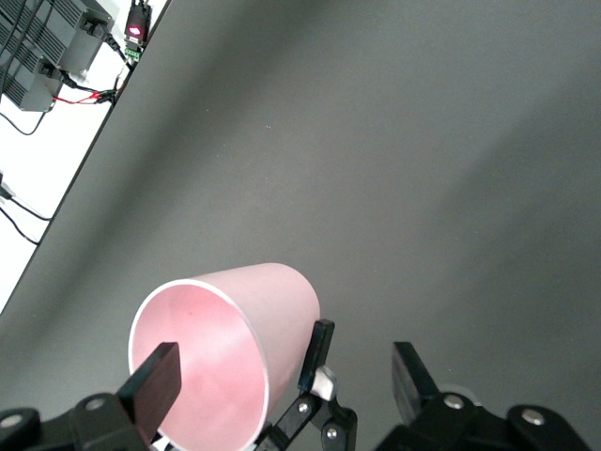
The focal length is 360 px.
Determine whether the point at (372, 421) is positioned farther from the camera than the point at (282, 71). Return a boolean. True
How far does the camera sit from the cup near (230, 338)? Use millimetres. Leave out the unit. 216
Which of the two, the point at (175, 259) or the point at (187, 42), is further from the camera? point at (175, 259)
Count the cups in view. One cup.
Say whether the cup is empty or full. Empty.
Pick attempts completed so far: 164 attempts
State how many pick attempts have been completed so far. 164 attempts.
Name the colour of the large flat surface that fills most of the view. The large flat surface is grey.
